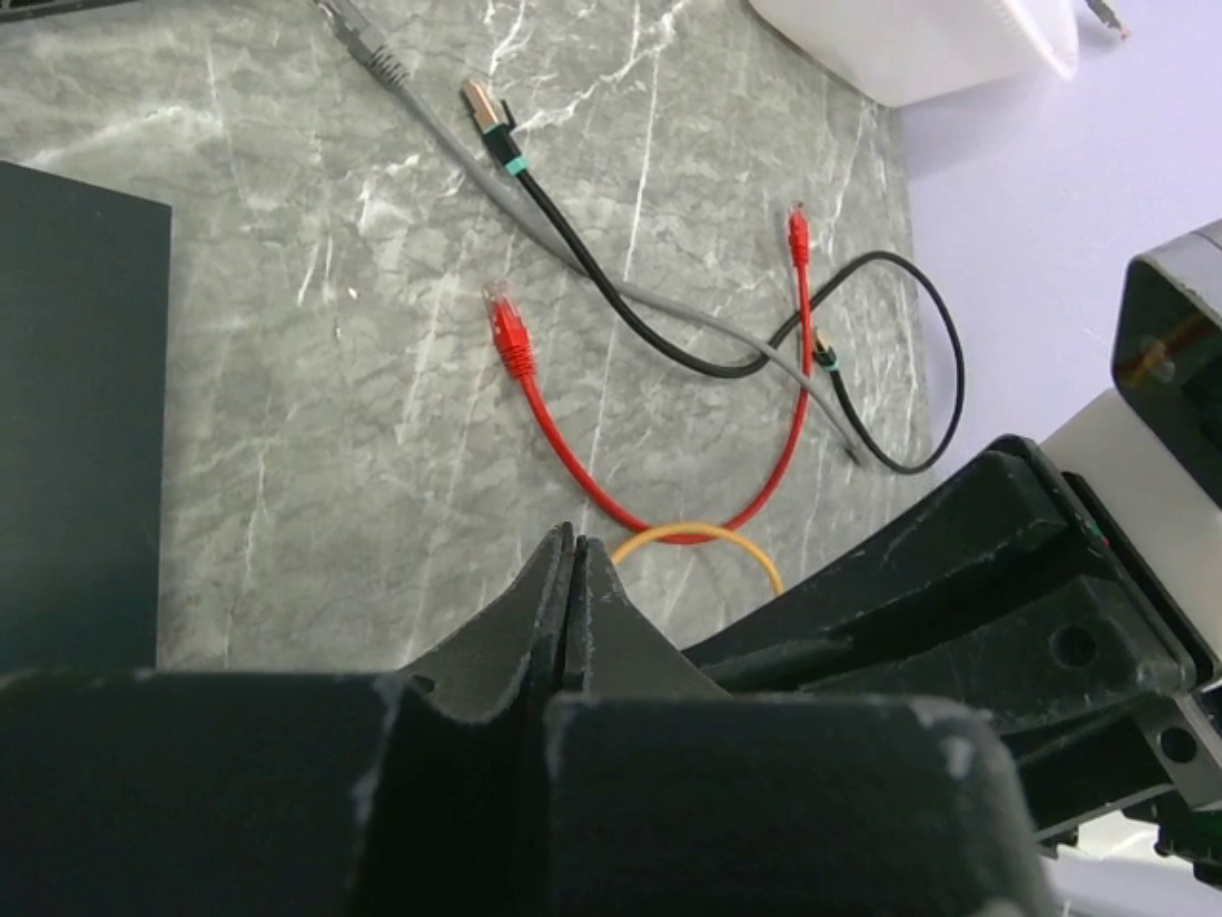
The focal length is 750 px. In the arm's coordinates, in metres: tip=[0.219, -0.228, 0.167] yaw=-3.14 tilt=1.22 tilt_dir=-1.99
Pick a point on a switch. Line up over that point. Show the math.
Switch: at (77, 421)
Spot straight below the gripper: (250, 556)
Offset right in the picture ≈ -0.059 m
Offset up in the picture ≈ 0.033 m
Picture right, in the arm's axes = (cos(yaw), sin(yaw)) = (cos(-3.14), sin(-3.14)) = (-1.000, -0.002)
Picture up, in the arm's axes = (-sin(yaw), cos(yaw)) = (0.002, -1.000)
Move = offset right * picture right + offset up * picture up = -0.059 * (-1.000, -0.002) + 0.033 * (0.002, -1.000) = (0.059, -0.033) m
New position = tip + move = (0.219, -0.228) + (0.059, -0.033) = (0.278, -0.261) m
Length of the move = sqrt(0.059^2 + (-0.033)^2) = 0.068 m
Lined up before the move (within 0.02 m)? 0.068 >= 0.02, so no
